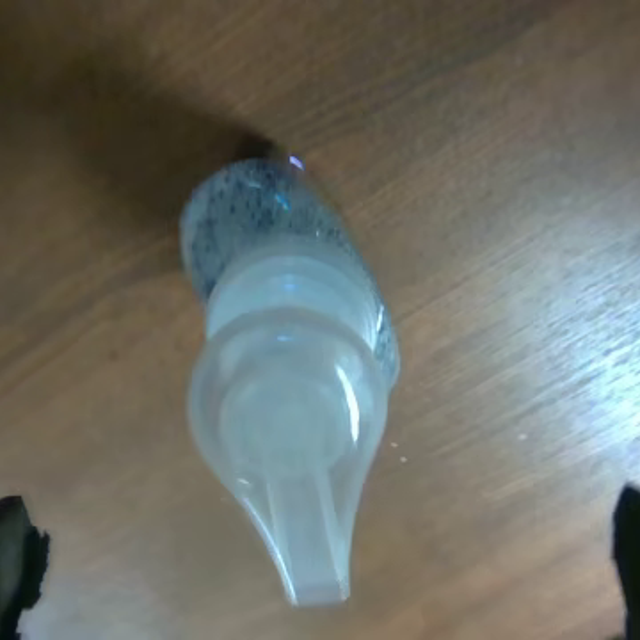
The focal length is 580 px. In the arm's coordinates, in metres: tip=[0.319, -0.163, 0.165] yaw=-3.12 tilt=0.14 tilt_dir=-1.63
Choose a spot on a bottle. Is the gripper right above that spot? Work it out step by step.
Bottle: pixel (299, 358)
Going straight down, the gripper lands at: (299, 479)
Offset right in the image ≈ 0.000 m
Offset up in the image ≈ 0.023 m
Image right, in the arm's axes = (cos(yaw), sin(yaw)) = (cos(-3.12), sin(-3.12)) = (-1.000, -0.022)
Image up, in the arm's axes = (-sin(yaw), cos(yaw)) = (0.022, -1.000)
Move = offset right * image right + offset up * image up = 0.000 * (-1.000, -0.022) + 0.023 * (0.022, -1.000) = (0.001, -0.023) m
Target = tip + move = (0.319, -0.163) + (0.001, -0.023) = (0.320, -0.186) m
Length of the move = sqrt(0.001^2 + (-0.023)^2) = 0.023 m
Lined up (within 0.02 m)? 0.023 >= 0.02, so no
